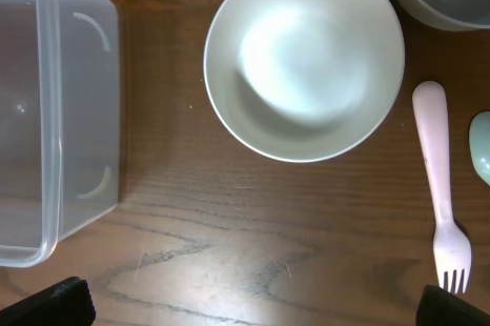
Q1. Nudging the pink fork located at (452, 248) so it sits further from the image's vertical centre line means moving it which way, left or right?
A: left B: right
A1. B

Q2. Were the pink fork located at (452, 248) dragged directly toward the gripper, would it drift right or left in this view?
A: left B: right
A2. A

